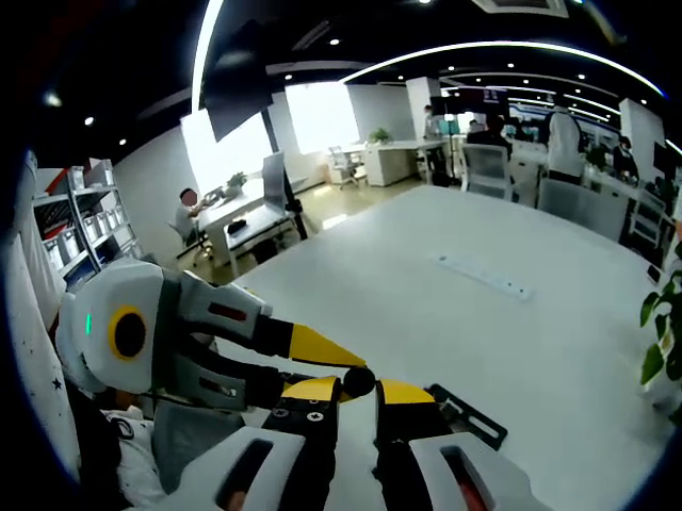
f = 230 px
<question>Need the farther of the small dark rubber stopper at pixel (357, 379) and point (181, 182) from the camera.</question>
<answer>point (181, 182)</answer>
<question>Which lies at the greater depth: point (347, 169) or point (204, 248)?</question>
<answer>point (347, 169)</answer>
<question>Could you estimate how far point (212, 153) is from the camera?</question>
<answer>3.06 metres</answer>
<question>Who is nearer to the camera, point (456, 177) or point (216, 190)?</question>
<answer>point (216, 190)</answer>
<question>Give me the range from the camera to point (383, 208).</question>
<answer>0.97 metres</answer>
